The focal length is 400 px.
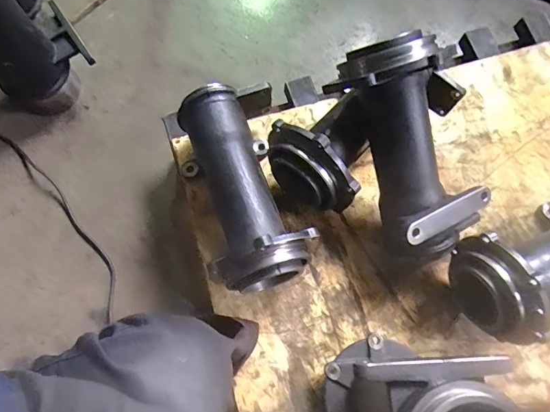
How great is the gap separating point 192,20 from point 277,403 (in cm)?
75.1

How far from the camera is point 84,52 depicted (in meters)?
0.792

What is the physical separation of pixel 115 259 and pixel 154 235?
0.089 m

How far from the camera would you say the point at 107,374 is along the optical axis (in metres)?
0.290

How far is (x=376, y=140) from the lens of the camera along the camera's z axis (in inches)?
23.78

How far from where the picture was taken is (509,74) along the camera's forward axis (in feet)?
2.426

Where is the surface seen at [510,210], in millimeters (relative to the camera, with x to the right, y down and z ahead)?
(392, 8, 686)

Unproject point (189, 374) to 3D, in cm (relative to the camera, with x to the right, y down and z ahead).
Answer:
(-6.6, 12.9, 30.0)

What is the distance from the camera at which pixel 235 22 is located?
884 millimetres

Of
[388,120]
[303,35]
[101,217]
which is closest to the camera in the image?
[388,120]

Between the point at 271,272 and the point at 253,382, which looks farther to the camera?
the point at 253,382

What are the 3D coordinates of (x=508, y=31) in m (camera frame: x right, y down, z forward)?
(0.504, -0.375, 0.908)

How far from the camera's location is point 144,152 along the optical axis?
2.728ft

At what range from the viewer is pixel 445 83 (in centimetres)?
63.9

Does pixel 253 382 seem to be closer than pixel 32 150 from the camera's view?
Yes

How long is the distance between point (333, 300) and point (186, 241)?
32.3 centimetres

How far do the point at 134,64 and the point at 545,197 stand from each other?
859mm

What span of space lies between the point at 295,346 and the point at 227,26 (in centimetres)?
67.1

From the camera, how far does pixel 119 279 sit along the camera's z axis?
0.776 m

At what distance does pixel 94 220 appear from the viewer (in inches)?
31.34

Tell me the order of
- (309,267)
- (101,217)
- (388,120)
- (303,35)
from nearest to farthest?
(388,120)
(309,267)
(101,217)
(303,35)

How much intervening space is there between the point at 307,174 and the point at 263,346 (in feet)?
0.902
